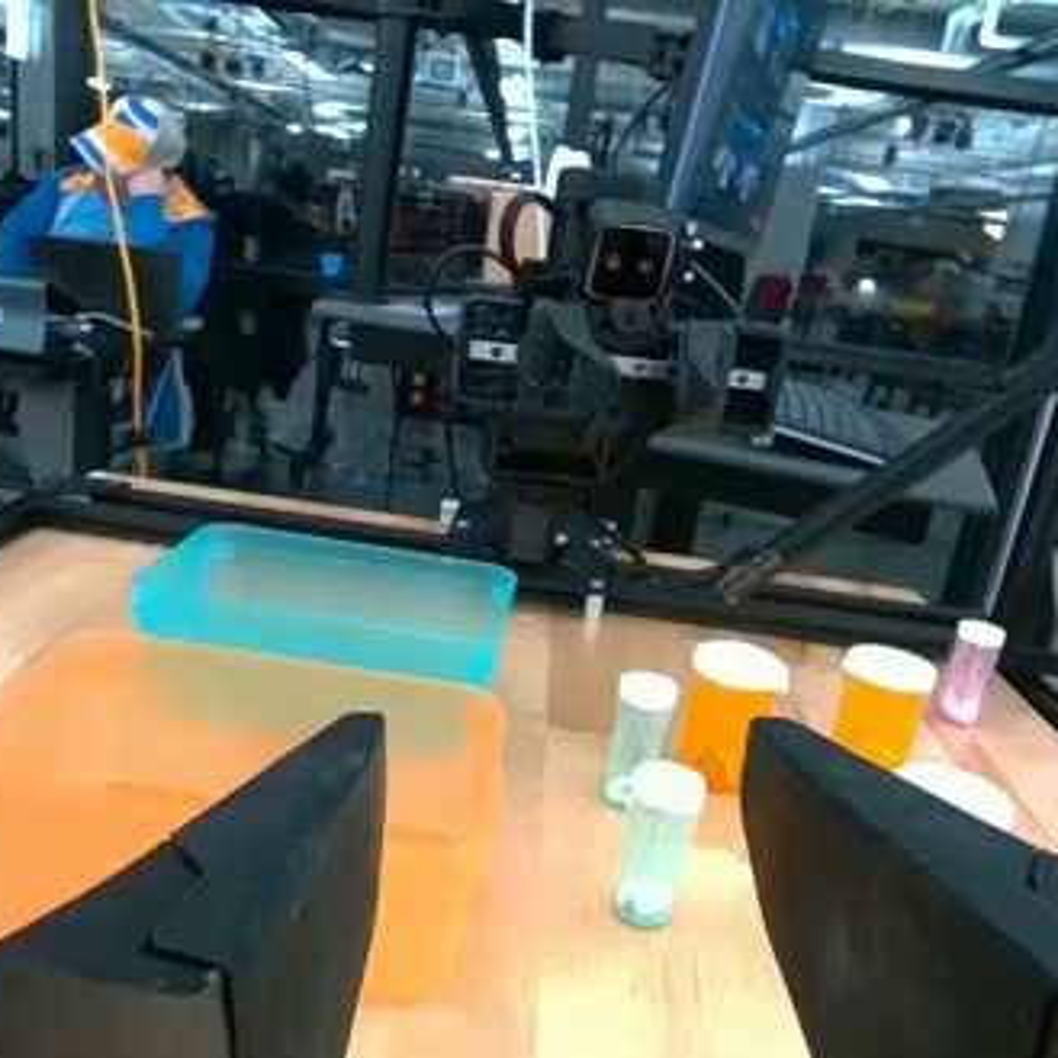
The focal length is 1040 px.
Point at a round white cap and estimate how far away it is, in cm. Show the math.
Position in the image: (734, 660)
Edge pixels: (696, 665), (786, 665)
Size in the image = 786 - 696 = 90 px
Actual size ~ 4.5 cm
Depth = focal length * actual size / size in the image = 1040 * 4.5 / 90 = 52.0 cm
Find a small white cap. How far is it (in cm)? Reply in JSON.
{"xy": [670, 789], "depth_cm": 39.6}
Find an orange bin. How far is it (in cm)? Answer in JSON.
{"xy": [139, 721], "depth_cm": 44.9}
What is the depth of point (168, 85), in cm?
246.1
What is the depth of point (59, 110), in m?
2.627
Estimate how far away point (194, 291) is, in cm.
230.3
